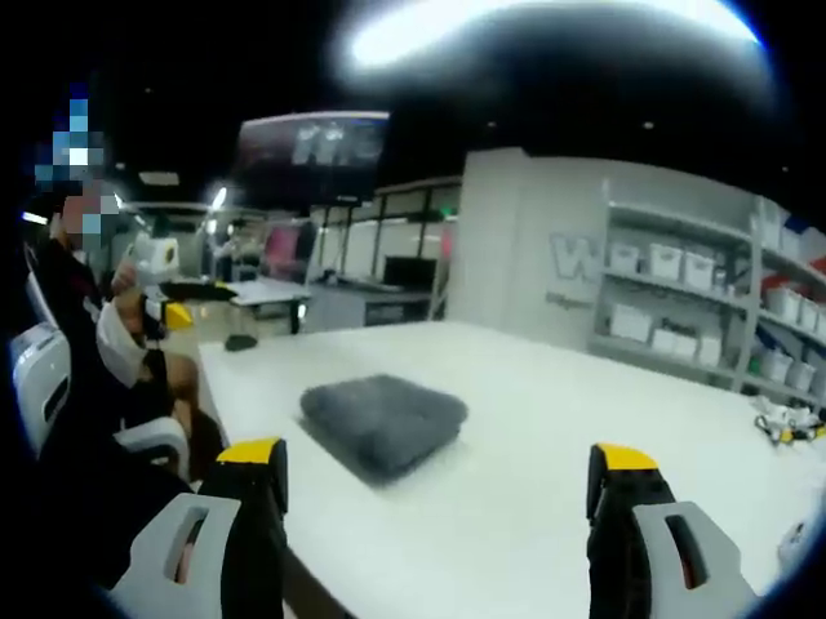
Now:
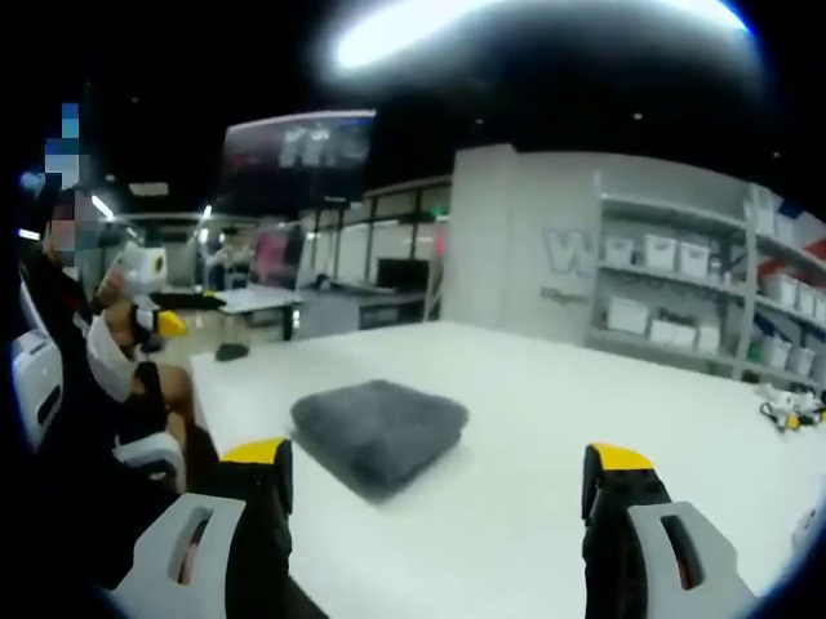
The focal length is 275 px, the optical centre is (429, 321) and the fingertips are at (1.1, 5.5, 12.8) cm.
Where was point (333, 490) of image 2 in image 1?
[338, 476]
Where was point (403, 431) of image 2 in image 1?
[405, 423]
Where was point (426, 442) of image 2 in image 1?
[426, 435]
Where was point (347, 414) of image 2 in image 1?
[353, 406]
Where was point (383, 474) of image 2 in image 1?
[384, 462]
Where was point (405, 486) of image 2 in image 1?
[406, 475]
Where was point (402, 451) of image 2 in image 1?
[402, 442]
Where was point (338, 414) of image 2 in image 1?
[344, 405]
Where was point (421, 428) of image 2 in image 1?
[422, 421]
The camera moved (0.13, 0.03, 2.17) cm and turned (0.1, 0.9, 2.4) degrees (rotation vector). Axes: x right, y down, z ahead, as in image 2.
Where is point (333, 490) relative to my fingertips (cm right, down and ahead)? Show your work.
Same point in image 1: (338, 476)
Lens distortion: too large to triangulate
Estimated depth ≈ 24.7 cm
Right of the camera ≈ -10.6 cm
Down from the camera ≈ 18.7 cm
Offset = (right, down, depth) - fingertips = (-10.6, 18.7, 24.7) - (1.1, 5.5, 12.8) = (-11.7, 13.2, 11.9) cm
Between the fingers? no
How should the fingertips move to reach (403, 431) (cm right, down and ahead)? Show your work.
Same point in image 1: (405, 423)
Lens distortion: small
Corrected for the turn = (405, 423) rotated by (-0.1, -0.9, -2.4) degrees = (405, 425)
Shift in y = 425 - 431 = -6 px, too small to triangulate
Estimated depth ≈ 31.0 cm
Right of the camera ≈ -3.2 cm
Down from the camera ≈ 13.2 cm
Offset = (right, down, depth) - fingertips = (-3.2, 13.2, 31.0) - (1.1, 5.5, 12.8) = (-4.3, 7.7, 18.2) cm
Between the fingers? no
